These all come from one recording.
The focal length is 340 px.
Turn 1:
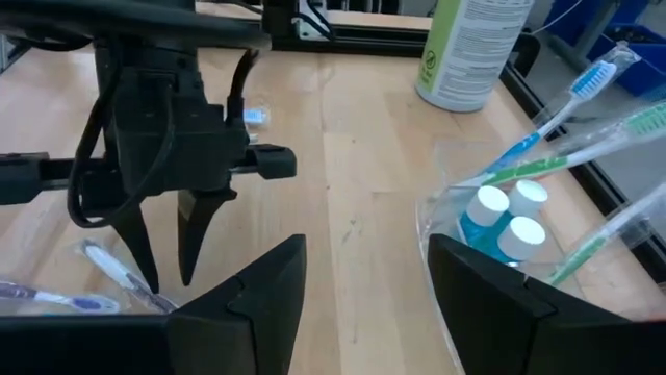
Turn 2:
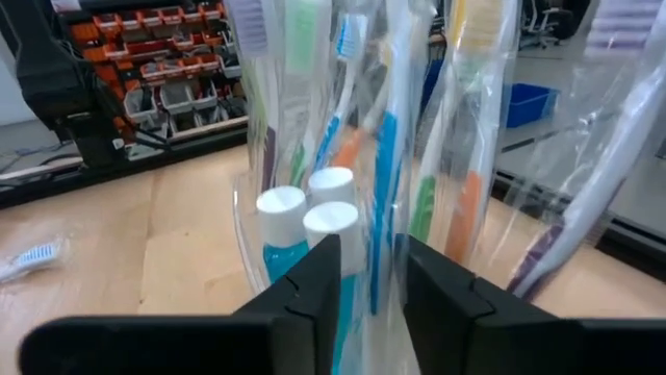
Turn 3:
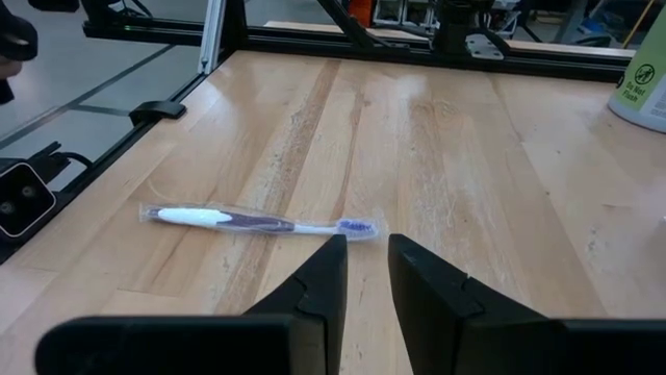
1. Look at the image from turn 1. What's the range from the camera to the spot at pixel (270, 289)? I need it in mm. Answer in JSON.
{"value_mm": 68}
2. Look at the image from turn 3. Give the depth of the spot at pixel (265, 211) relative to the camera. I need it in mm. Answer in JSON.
{"value_mm": 287}
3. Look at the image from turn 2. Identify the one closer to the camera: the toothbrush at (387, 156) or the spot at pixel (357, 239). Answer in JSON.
{"value": "toothbrush at (387, 156)"}
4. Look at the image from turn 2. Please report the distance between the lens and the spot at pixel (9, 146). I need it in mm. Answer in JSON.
{"value_mm": 3801}
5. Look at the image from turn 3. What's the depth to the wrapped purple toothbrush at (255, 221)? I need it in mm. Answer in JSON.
{"value_mm": 269}
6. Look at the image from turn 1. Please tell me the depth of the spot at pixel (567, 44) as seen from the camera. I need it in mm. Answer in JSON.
{"value_mm": 2630}
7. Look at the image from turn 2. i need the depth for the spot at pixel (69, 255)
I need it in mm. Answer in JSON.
{"value_mm": 316}
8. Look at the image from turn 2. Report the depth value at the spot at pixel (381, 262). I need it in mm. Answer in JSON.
{"value_mm": 107}
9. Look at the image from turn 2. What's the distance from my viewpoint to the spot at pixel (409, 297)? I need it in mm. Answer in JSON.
{"value_mm": 91}
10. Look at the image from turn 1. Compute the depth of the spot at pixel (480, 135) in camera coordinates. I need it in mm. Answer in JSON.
{"value_mm": 441}
